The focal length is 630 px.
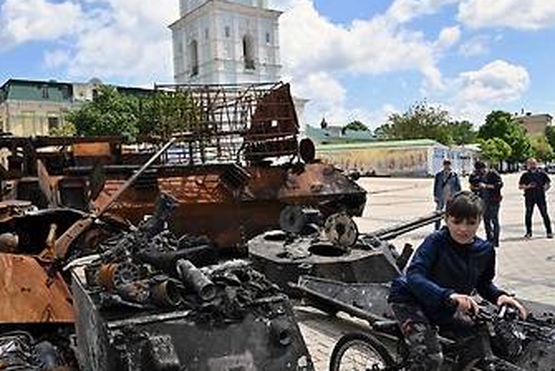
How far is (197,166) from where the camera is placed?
1033 centimetres

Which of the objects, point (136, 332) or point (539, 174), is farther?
point (539, 174)

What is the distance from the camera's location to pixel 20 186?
26.2 ft

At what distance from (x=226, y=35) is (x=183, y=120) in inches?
1840

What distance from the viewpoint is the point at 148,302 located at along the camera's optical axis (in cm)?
256

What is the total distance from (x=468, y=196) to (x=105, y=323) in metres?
2.04

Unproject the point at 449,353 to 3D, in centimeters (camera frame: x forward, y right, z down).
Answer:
(346, 92, 91)

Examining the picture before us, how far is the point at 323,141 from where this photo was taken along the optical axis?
215 ft

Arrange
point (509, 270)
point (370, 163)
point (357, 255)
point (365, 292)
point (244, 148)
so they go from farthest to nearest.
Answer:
1. point (370, 163)
2. point (244, 148)
3. point (509, 270)
4. point (357, 255)
5. point (365, 292)

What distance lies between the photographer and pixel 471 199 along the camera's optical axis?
3.37m

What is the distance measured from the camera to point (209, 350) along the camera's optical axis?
7.99 feet

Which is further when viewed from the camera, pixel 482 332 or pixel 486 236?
pixel 486 236

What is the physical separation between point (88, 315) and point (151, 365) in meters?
0.56

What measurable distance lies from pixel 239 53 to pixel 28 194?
170 feet

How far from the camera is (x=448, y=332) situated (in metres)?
3.43

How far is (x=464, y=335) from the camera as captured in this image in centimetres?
330

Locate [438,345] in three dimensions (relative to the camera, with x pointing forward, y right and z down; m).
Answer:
(3.28, 0.81, 0.82)

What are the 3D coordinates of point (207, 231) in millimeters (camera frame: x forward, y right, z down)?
(9886, -1118, 725)

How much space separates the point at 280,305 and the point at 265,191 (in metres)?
7.64

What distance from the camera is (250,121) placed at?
1194cm

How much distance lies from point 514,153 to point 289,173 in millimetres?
75192

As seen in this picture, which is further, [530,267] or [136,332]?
[530,267]

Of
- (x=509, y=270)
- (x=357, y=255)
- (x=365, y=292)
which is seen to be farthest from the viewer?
(x=509, y=270)
